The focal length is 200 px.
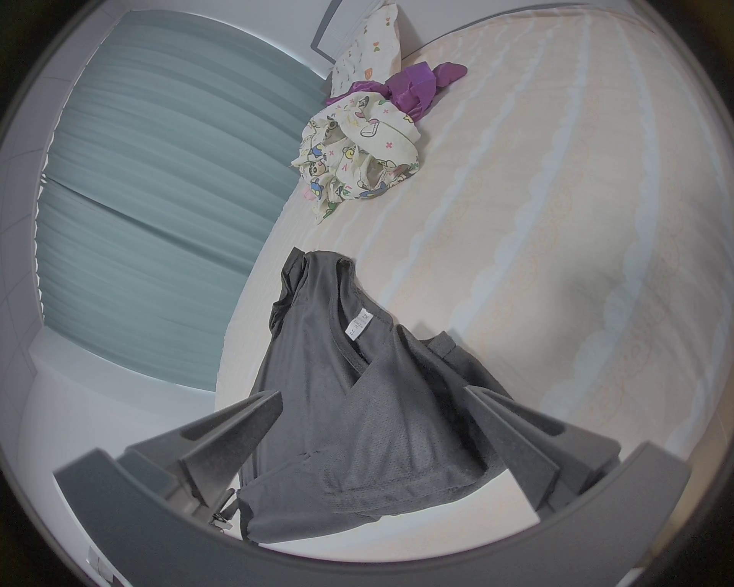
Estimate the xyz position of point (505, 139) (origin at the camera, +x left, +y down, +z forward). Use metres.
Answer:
(-0.133, -0.146, 0.134)

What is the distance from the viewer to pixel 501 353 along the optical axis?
3.81 inches

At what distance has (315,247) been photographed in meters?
0.37

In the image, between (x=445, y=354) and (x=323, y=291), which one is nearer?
(x=445, y=354)

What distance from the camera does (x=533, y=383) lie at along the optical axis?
78 mm

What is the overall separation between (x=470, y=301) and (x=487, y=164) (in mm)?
131

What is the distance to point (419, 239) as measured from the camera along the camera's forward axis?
181 mm

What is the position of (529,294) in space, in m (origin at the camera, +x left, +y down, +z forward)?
(-0.095, 0.000, 0.096)

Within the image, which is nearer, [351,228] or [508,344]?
[508,344]

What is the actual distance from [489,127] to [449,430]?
0.27 m

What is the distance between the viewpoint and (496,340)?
0.10 m

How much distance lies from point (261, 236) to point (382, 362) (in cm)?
162.7

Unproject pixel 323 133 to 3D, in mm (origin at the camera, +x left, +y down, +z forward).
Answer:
(78, -288, 295)

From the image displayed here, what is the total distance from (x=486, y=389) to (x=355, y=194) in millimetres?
276

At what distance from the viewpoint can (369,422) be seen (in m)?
0.12

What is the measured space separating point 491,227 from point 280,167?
5.223 feet

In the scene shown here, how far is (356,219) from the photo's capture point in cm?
29.0

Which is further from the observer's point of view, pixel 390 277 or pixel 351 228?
pixel 351 228

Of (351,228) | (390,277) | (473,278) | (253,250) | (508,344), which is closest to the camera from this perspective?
(508,344)

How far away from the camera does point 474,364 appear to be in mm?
103

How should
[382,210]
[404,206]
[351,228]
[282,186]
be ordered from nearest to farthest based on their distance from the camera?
[404,206] → [382,210] → [351,228] → [282,186]

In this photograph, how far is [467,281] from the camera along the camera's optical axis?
0.13m

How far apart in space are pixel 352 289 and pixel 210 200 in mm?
1578
